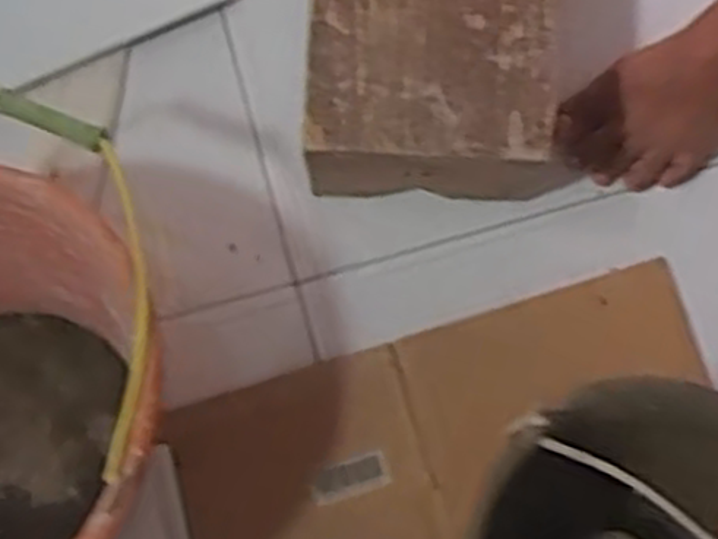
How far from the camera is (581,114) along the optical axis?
85.2 centimetres

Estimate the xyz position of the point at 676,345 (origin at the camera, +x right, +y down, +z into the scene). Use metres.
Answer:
(0.245, 0.058, 0.837)

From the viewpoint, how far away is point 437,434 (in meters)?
0.821

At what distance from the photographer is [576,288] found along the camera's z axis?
841 mm

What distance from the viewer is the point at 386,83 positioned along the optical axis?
71.8 centimetres

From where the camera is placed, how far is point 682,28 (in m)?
0.832

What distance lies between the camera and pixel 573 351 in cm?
83.2

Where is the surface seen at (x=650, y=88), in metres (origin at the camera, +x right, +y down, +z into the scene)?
(0.227, -0.141, 0.833)

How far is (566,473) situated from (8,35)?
621 millimetres

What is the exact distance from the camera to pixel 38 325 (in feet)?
2.715

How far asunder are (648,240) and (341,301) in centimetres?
24.7

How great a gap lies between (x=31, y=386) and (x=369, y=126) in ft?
1.076

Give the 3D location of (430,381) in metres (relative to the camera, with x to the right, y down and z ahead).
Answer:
(0.055, 0.085, 0.830)

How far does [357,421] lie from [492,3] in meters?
0.323

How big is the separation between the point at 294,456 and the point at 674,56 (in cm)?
42.1

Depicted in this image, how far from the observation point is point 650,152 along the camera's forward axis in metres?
0.845

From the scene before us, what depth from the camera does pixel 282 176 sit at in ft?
2.847

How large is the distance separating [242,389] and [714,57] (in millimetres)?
437
